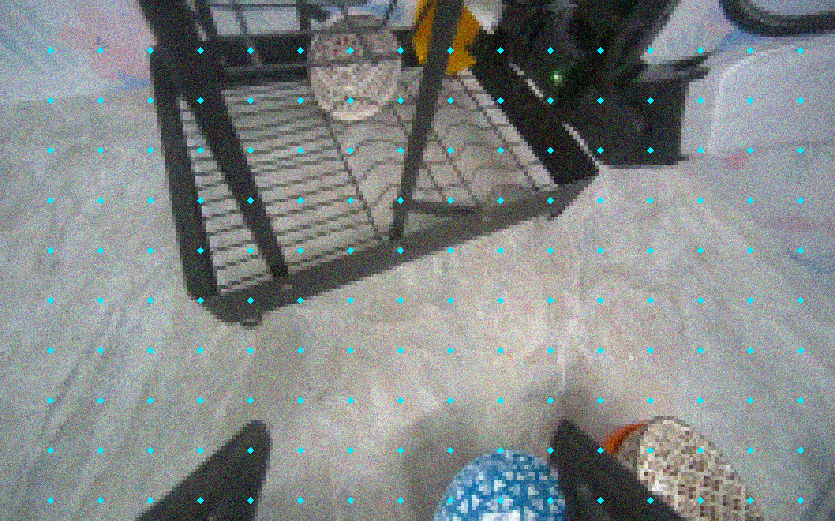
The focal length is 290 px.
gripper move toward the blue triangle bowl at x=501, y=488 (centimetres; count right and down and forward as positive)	7.2, 15.7, 6.8
